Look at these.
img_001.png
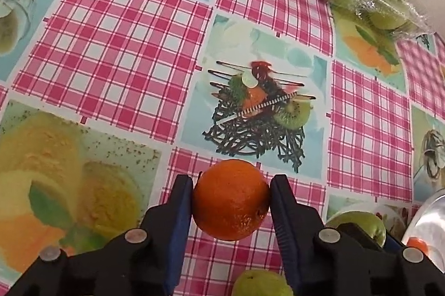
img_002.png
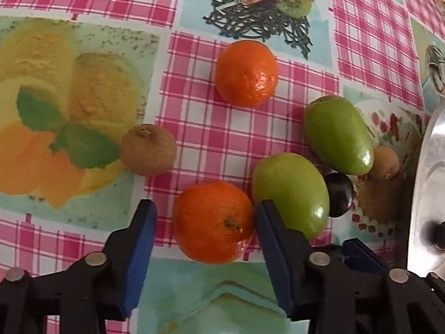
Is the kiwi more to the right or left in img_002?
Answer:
left
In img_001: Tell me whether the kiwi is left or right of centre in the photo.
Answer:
right
